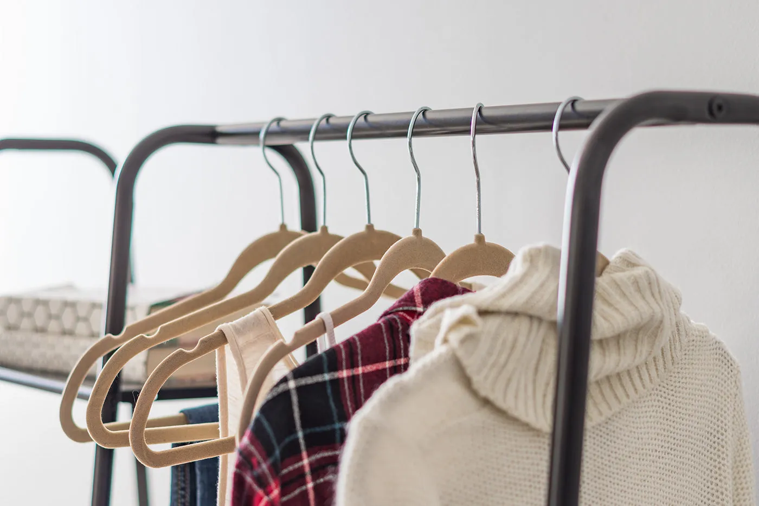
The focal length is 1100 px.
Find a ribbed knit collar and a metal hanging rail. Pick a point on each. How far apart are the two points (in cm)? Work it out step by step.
Ribbed knit collar: at (529, 334), depth ≈ 63.5 cm
Metal hanging rail: at (422, 125), depth ≈ 77.9 cm
Offset across the image ≈ 14.8 cm
Depth offset = 77.9 − 63.5 = 14.4 cm
Total distance = √(offset across the image² + depth offset²) = √(14.8² + 14.4²) = 20.6 cm
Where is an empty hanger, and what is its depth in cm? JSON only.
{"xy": [198, 320], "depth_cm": 83.8}
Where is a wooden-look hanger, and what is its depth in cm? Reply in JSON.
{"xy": [211, 342], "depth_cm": 74.9}
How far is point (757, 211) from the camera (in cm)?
90.8
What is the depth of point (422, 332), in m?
0.637
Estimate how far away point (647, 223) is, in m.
0.987
